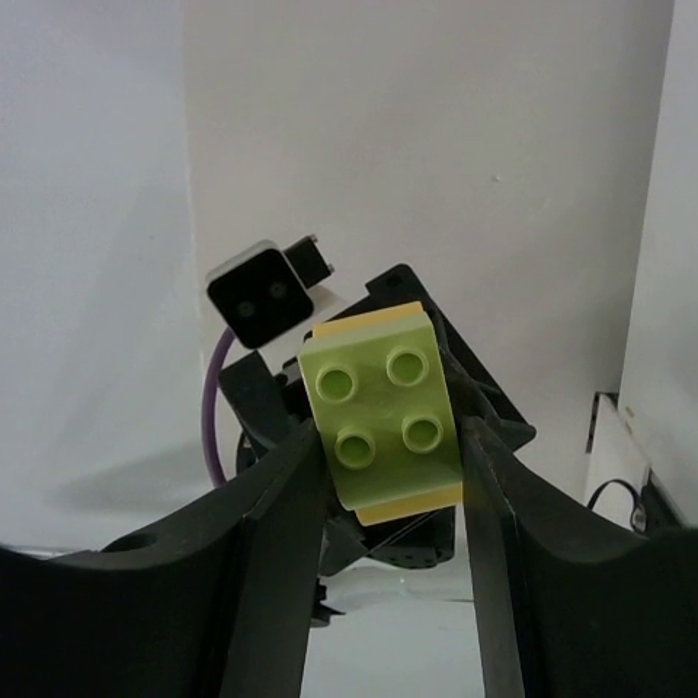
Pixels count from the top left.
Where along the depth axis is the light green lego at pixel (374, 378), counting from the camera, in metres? 0.136
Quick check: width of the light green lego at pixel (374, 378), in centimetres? 3.2
